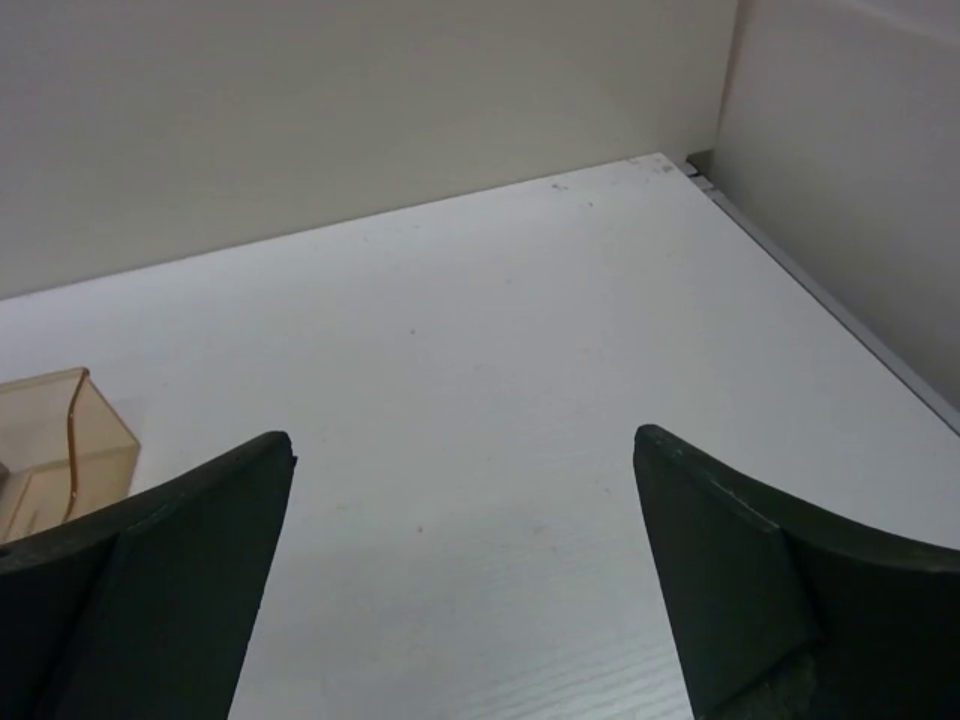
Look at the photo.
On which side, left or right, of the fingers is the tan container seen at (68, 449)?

Left.

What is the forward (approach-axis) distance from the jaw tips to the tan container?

Around 11.0 centimetres.

